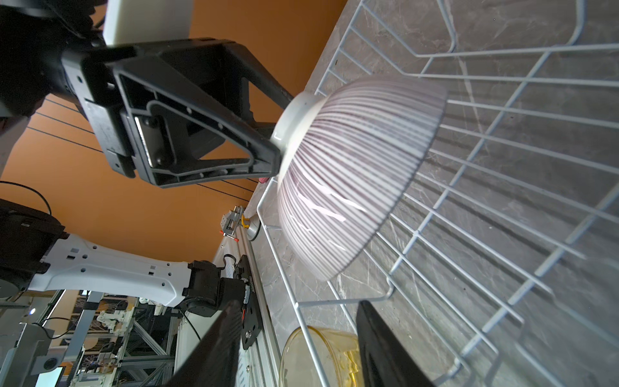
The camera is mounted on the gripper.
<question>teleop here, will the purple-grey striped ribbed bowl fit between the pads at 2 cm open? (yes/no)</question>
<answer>No.</answer>
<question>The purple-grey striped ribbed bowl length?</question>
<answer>8.1 cm.</answer>
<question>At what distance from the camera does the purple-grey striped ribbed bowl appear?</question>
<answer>7.6 cm.</answer>
